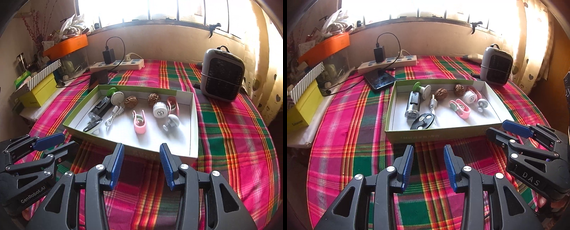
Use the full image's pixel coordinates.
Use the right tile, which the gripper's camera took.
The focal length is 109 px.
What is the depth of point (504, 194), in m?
0.04
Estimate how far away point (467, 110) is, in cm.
21.3
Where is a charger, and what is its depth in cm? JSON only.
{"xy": [379, 54], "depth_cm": 34.6}
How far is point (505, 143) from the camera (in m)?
0.10
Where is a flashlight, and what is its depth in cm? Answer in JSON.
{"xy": [412, 104], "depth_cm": 20.4}
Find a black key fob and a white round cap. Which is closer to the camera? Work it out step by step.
Black key fob: at (422, 121), depth ~ 18.1 cm
White round cap: at (470, 97), depth ~ 22.9 cm
Compare the depths: 18.1 < 22.9
Closer: black key fob
